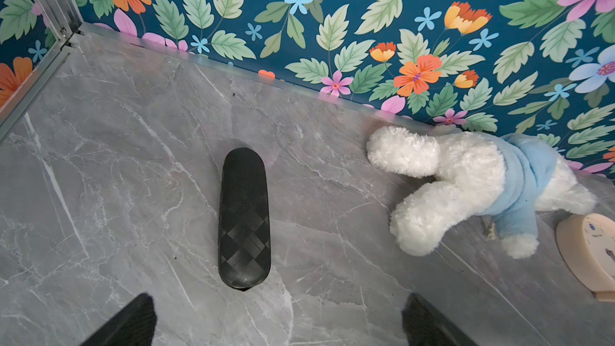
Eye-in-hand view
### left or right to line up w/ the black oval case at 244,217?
Left.

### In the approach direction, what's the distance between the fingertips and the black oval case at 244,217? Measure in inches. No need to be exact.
7in.

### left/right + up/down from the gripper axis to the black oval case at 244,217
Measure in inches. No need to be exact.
Left by 2in; down by 4in.

